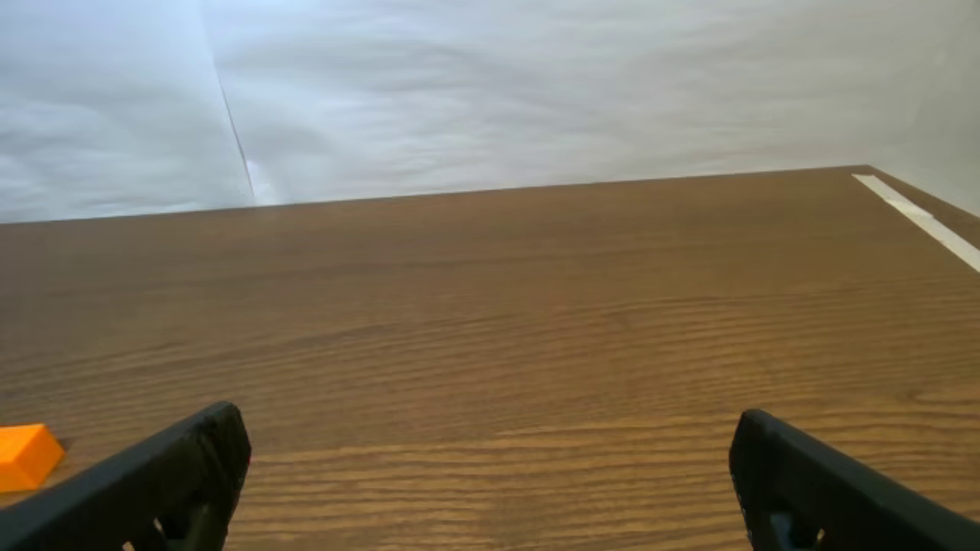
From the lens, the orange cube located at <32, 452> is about 29 cm away.
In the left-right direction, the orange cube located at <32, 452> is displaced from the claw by 27 cm left.
